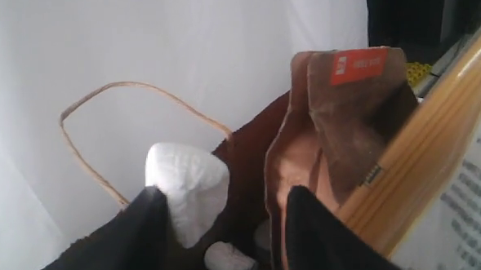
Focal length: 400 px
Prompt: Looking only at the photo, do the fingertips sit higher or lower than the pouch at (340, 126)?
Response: lower

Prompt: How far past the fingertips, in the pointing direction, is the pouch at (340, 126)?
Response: about 2.8 in

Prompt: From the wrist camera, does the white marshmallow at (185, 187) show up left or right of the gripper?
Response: left

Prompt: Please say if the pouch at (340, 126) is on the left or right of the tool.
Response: right

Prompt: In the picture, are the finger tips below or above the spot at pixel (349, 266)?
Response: above

